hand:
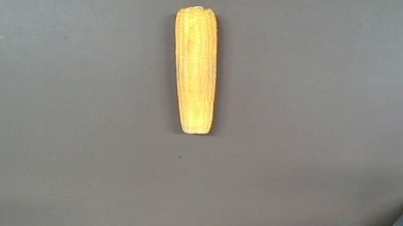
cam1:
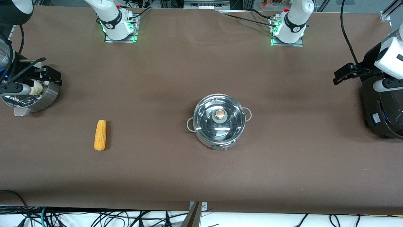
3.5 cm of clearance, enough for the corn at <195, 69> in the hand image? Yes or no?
no
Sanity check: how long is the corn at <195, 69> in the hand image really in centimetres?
15.3 cm
